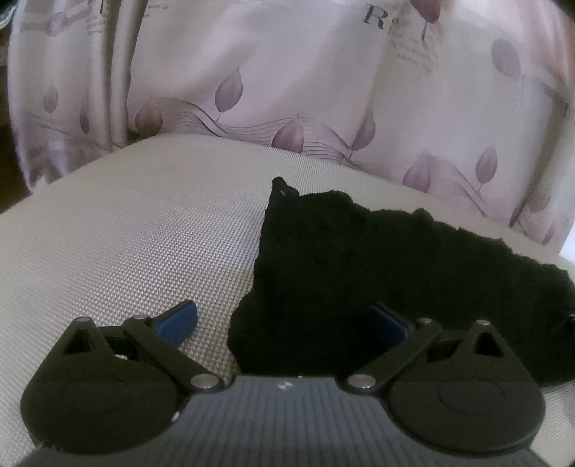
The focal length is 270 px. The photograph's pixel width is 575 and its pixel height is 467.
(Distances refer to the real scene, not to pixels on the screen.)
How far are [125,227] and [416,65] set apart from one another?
1.501 ft

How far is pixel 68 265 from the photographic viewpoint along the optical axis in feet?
0.52

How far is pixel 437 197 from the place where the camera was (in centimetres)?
47.2

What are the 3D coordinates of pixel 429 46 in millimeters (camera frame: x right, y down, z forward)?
(230, -299, 299)

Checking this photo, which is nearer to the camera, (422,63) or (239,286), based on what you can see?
(239,286)

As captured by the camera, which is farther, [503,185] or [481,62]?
[503,185]

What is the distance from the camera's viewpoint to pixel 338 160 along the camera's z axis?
18.51 inches

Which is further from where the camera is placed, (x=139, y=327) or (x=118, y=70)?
(x=118, y=70)

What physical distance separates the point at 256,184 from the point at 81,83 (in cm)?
54.6

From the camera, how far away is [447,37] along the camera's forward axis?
11.44 inches

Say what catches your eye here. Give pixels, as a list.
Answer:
- small black garment [359, 266]

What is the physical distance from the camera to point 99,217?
215 millimetres

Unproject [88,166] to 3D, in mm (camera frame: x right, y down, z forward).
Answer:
(-282, -99, 305)

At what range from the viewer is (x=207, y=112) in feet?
1.54

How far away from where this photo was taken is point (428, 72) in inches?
13.27

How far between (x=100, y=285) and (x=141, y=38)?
17.05 inches

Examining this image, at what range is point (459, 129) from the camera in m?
0.39

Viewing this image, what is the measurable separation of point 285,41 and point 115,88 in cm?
32.6
